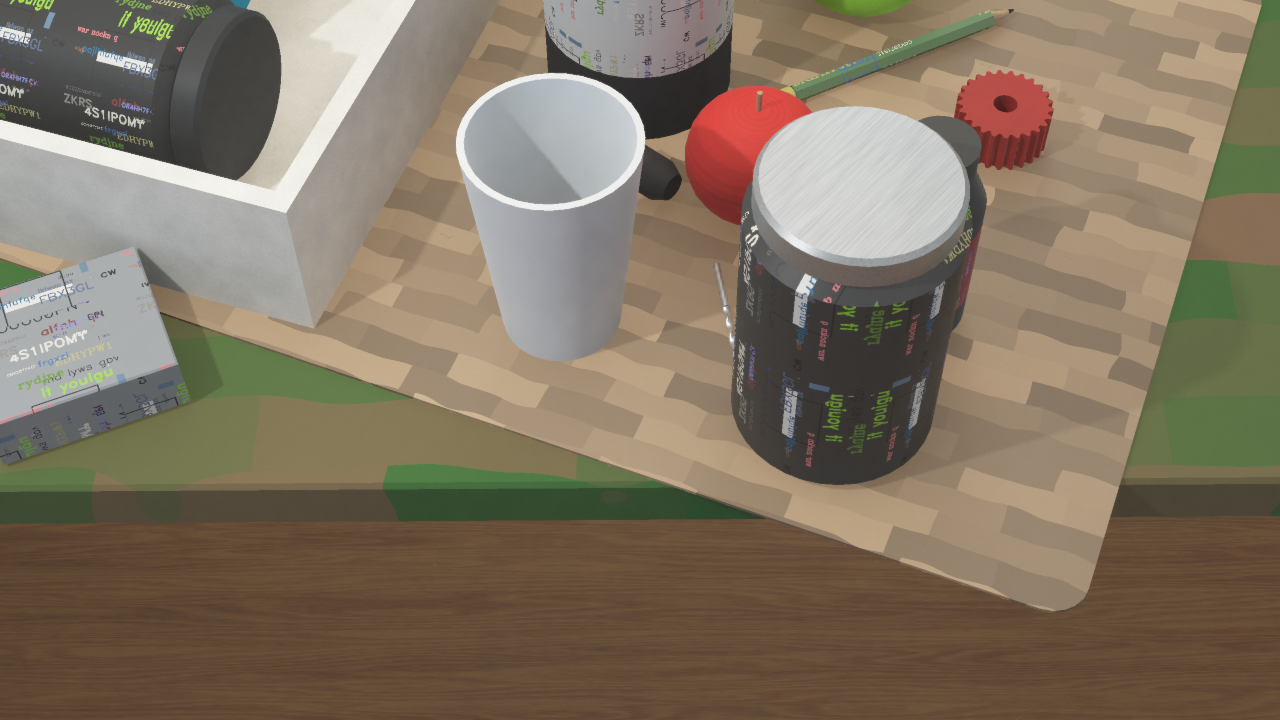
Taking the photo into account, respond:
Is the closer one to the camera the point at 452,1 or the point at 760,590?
the point at 452,1

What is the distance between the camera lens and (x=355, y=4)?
2.963 feet

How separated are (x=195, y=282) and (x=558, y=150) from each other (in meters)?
0.17

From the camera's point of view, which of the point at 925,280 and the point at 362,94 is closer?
the point at 925,280

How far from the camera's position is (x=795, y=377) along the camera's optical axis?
0.68 meters

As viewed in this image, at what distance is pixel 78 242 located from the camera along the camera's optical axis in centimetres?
79.2

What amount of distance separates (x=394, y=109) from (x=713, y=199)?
14.9 centimetres

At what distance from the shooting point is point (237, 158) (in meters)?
0.81

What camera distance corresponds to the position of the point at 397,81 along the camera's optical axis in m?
0.80

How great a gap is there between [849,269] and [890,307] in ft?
0.08

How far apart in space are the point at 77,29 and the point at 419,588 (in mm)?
795

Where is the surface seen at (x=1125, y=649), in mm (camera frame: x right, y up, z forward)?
(390, -233, 1457)

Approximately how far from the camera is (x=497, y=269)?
731mm

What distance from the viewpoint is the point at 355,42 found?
88.7 centimetres

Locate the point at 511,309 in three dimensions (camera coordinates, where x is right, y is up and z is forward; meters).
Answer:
(-0.053, 0.021, 0.751)

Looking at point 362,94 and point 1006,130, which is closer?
point 362,94

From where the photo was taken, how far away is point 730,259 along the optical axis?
0.81 meters
